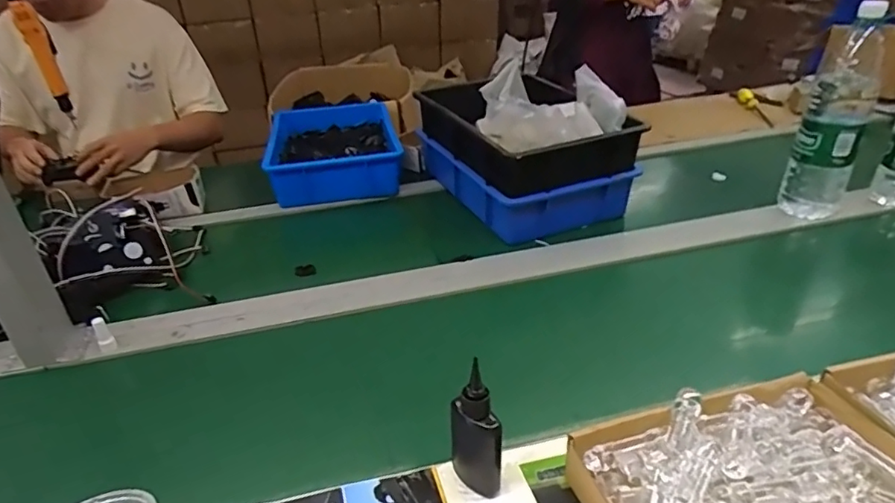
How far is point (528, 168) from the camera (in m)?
0.972
